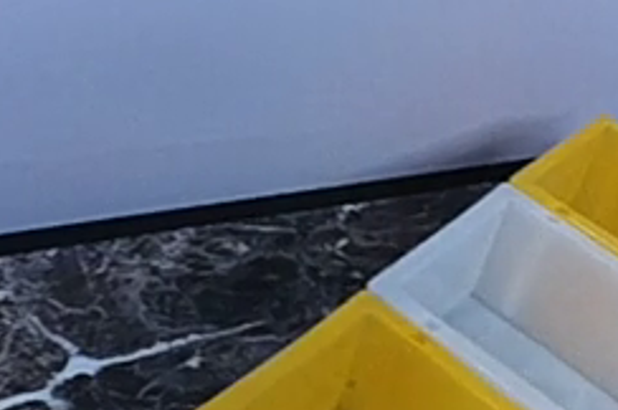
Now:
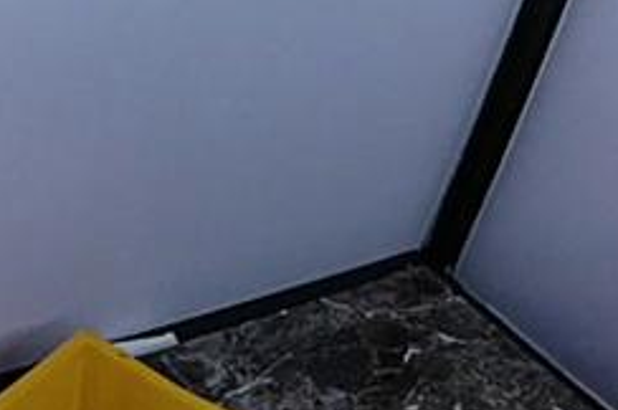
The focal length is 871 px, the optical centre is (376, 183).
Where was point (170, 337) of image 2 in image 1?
out of view
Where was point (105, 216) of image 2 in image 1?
[611, 12]
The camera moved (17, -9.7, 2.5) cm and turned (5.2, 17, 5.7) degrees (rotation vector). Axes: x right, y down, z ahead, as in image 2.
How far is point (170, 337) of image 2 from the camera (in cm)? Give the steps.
In image 1: out of view, so can't triangulate
Depth: about 69.9 cm
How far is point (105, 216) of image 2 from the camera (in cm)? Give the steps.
In image 1: (611, 12)
Lens distortion: too large to triangulate
Depth: about 60.5 cm
